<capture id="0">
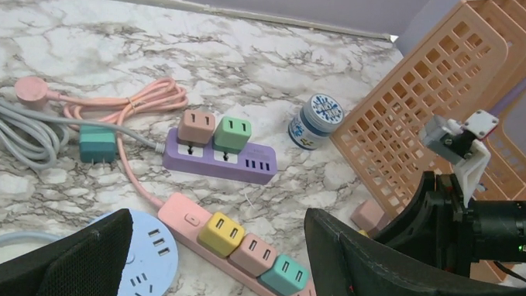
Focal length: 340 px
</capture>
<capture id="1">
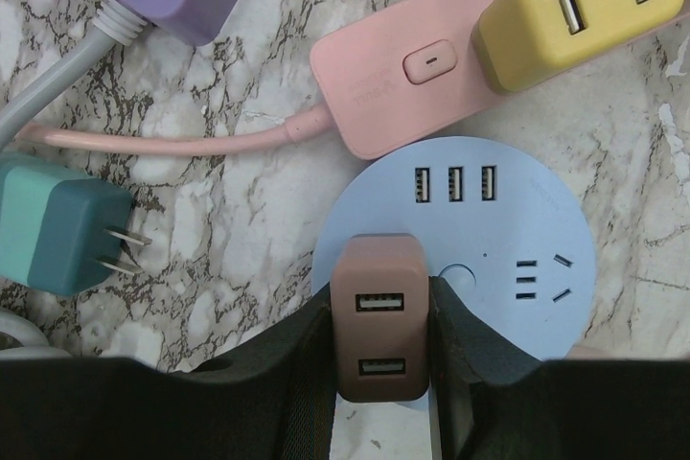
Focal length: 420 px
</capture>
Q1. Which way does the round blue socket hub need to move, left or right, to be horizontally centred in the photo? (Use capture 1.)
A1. left

